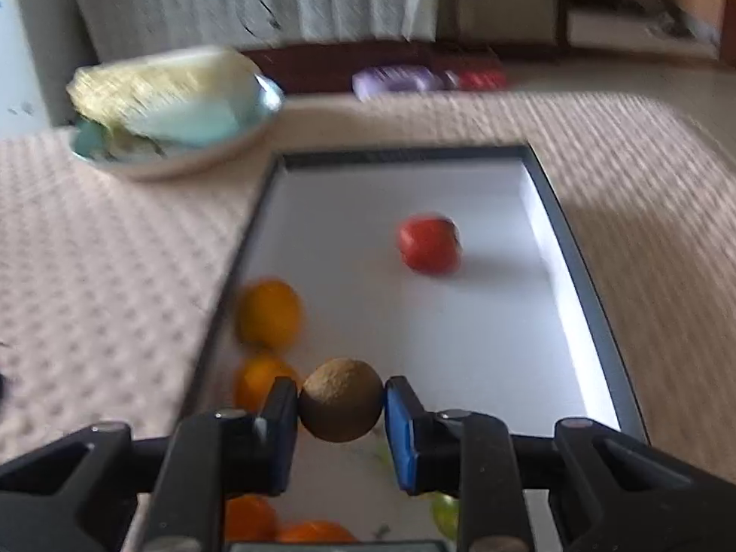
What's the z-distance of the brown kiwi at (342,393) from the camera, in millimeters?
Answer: approx. 137 millimeters
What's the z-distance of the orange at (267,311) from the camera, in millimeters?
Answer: approx. 266 millimeters
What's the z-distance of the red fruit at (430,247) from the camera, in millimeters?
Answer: approx. 302 millimeters
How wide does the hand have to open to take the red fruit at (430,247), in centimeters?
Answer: approx. 3 centimeters
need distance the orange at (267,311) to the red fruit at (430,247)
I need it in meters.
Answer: approx. 0.10 meters
